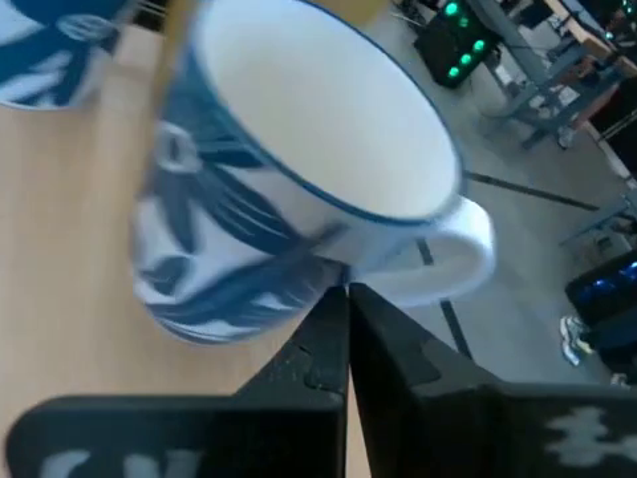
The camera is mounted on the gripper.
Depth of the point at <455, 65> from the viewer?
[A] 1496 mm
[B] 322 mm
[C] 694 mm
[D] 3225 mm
D
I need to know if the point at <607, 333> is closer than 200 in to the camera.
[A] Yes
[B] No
A
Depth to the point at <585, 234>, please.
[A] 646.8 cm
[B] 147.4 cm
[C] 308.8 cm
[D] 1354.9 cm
C
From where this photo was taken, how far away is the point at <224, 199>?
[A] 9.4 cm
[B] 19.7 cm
A
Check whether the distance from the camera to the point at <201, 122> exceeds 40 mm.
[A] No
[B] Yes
B
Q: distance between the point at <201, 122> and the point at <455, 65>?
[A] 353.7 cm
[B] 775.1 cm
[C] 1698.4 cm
A
